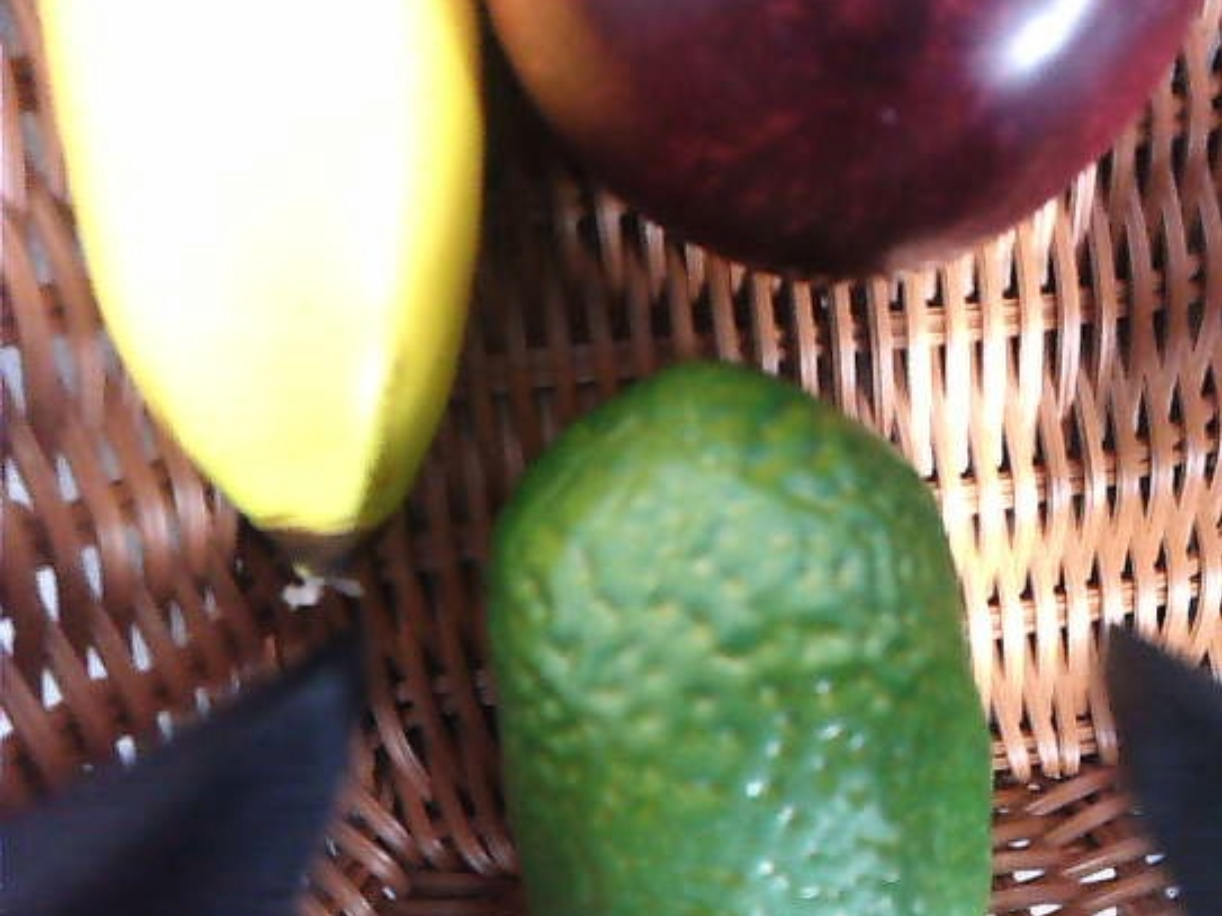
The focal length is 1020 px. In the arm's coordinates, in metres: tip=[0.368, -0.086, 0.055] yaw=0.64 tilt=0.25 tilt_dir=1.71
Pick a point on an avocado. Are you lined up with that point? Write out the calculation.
Avocado: pixel (734, 676)
Spot straight below the gripper: (745, 651)
Offset right in the image ≈ -0.004 m
Offset up in the image ≈ 0.009 m, ignoring height (the point only appears below the landing spot because of the viewpoint)
Image right, in the arm's axes = (cos(yaw), sin(yaw)) = (cos(0.64), sin(0.64)) = (0.802, 0.597)
Image up, in the arm's axes = (-sin(yaw), cos(yaw)) = (-0.597, 0.802)
Move = offset right × image right + offset up × image up = -0.004 × (0.802, 0.597) + 0.009 × (-0.597, 0.802) = (-0.009, 0.005) m
Goal = tip + move = (0.368, -0.086) + (-0.009, 0.005) = (0.359, -0.081) m
Distance to move = √((-0.009)² + 0.005²) = 0.010 m
Lined up (within 0.02 m)? 0.010 < 0.02, so yes
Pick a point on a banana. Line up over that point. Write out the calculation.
Banana: pixel (273, 178)
Spot straight below the gripper: (745, 651)
Offset right in the image ≈ -0.045 m
Offset up in the image ≈ 0.055 m
Image right, in the arm's axes = (cos(yaw), sin(yaw)) = (cos(0.64), sin(0.64)) = (0.802, 0.597)
Image up, in the arm's axes = (-sin(yaw), cos(yaw)) = (-0.597, 0.802)
Move = offset right × image right + offset up × image up = -0.045 × (0.802, 0.597) + 0.055 × (-0.597, 0.802) = (-0.069, 0.017) m
Goal = tip + move = (0.368, -0.086) + (-0.069, 0.017) = (0.299, -0.069) m
Distance to move = √((-0.069)² + 0.017²) = 0.071 m
Already lined up (within 0.02 m)? 0.071 ≥ 0.02, so no
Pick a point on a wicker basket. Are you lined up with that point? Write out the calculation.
Wicker basket: pixel (1171, 426)
Spot straight below the gripper: (745, 651)
Offset right in the image ≈ 0.068 m
Offset up in the image ≈ 0.022 m
Image right, in the arm's axes = (cos(yaw), sin(yaw)) = (cos(0.64), sin(0.64)) = (0.802, 0.597)
Image up, in the arm's axes = (-sin(yaw), cos(yaw)) = (-0.597, 0.802)
Move = offset right × image right + offset up × image up = 0.068 × (0.802, 0.597) + 0.022 × (-0.597, 0.802) = (0.041, 0.058) m
Goal = tip + move = (0.368, -0.086) + (0.041, 0.058) = (0.409, -0.028) m
Distance to move = √(0.041² + 0.058²) = 0.071 m
Lined up (within 0.02 m)? 0.071 ≥ 0.02, so no
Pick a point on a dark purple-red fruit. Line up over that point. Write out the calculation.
Dark purple-red fruit: pixel (856, 48)
Spot straight below the gripper: (745, 651)
Offset right in the image ≈ 0.004 m
Offset up in the image ≈ 0.063 m
Image right, in the arm's axes = (cos(yaw), sin(yaw)) = (cos(0.64), sin(0.64)) = (0.802, 0.597)
Image up, in the arm's axes = (-sin(yaw), cos(yaw)) = (-0.597, 0.802)
Move = offset right × image right + offset up × image up = 0.004 × (0.802, 0.597) + 0.063 × (-0.597, 0.802) = (-0.034, 0.053) m
Goal = tip + move = (0.368, -0.086) + (-0.034, 0.053) = (0.334, -0.033) m
Distance to move = √((-0.034)² + 0.053²) = 0.063 m
Already lined up (within 0.02 m)? 0.063 ≥ 0.02, so no
